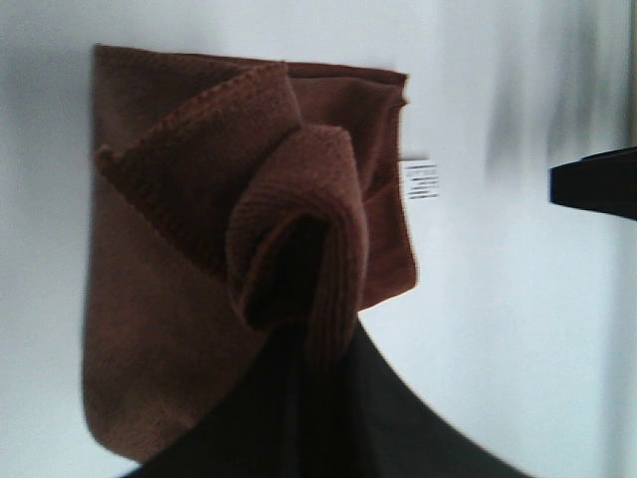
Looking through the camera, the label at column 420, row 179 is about 0.312 m away.
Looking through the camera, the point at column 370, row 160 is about 0.271 m away.
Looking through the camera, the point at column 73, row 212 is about 0.203 m away.
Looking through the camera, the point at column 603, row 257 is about 0.452 m away.
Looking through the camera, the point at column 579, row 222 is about 0.424 m away.
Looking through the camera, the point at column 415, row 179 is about 0.309 m away.
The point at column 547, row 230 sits 0.398 m from the camera.
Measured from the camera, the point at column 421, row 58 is 0.303 m away.
